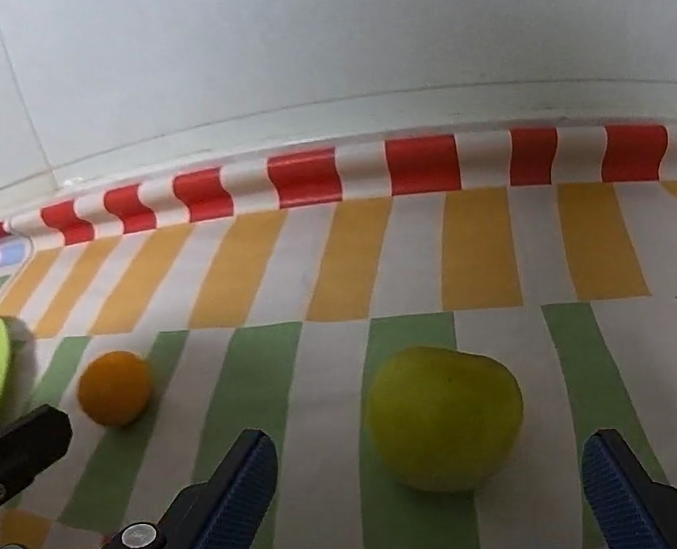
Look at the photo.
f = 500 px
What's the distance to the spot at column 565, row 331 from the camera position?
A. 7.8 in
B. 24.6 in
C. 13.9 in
A
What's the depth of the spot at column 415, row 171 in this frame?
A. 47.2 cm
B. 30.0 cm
B
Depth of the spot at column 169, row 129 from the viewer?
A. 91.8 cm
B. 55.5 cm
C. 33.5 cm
C
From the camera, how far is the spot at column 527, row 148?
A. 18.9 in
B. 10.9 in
B
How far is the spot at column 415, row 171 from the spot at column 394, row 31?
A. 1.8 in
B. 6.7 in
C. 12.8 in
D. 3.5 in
D
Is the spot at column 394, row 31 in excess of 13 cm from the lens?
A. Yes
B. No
A
